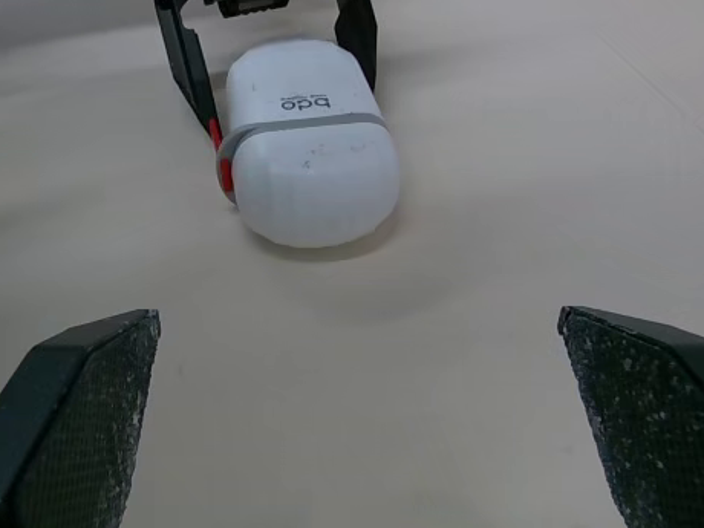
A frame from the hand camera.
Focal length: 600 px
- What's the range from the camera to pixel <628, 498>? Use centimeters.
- 8.4 centimeters
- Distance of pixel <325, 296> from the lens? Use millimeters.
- 245 millimeters
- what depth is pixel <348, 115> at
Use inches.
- 9.9 inches
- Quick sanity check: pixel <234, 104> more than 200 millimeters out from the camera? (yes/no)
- Yes
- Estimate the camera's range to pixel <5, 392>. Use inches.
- 2.5 inches
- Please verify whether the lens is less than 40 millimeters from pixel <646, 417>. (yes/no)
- No
